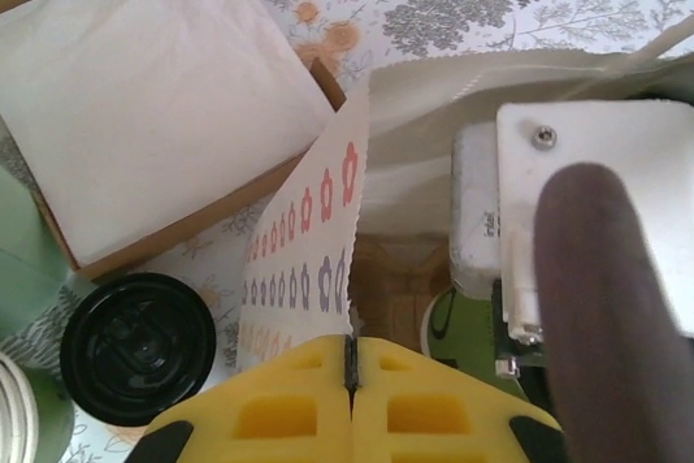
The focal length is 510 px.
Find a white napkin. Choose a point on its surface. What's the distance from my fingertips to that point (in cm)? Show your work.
Where the fingertips would meet: pixel (350, 363), depth ≈ 9.4 cm
White napkin: pixel (147, 86), depth ≈ 36.0 cm
Ahead = object depth − fingertip depth = 36.0 − 9.4 = 26.6 cm
Right of the fingertips ≈ -14.0 cm
Down from the fingertips ≈ -9.9 cm
Total distance = √(ahead² + right² + down²) = √(26.6² + (-14.0)² + (-9.9)²) = 31.6 cm
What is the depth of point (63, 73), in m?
0.351
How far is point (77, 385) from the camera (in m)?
0.293
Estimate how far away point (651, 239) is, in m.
0.099
